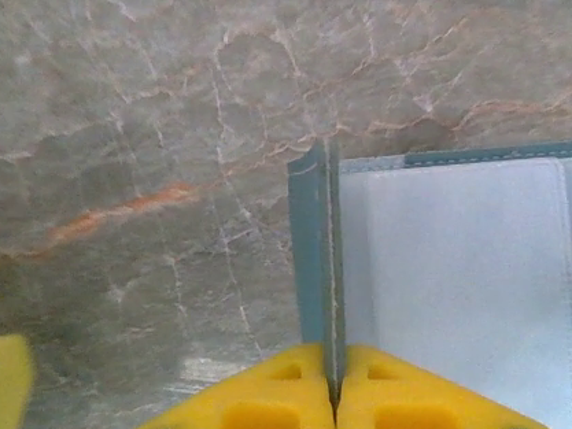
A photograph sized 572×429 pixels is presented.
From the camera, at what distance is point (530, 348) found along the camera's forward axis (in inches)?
5.61

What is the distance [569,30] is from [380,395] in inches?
4.60

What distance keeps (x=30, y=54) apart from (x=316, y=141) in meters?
0.099

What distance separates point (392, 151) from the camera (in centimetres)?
15.2

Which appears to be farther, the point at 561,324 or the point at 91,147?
the point at 91,147

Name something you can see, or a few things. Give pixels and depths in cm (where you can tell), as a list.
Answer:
- card holder (471, 285): 14.4 cm
- thin card (332, 244)

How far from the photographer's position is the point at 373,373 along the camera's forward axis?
0.272ft

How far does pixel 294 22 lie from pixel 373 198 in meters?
0.057

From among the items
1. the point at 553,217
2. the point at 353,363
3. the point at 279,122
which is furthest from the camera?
the point at 279,122

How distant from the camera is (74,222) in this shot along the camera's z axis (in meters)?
0.180

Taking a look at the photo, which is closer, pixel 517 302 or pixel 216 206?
pixel 517 302

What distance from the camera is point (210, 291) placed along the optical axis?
6.72 inches

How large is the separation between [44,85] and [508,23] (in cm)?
14.5

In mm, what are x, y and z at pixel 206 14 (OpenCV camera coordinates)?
(-24, -61, 162)

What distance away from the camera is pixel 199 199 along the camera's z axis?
0.553ft

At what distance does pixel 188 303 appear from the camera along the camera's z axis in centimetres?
17.3

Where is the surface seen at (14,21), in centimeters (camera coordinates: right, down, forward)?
(-8.8, -6.3, 17.9)

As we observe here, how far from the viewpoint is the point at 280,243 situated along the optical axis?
16.3 centimetres
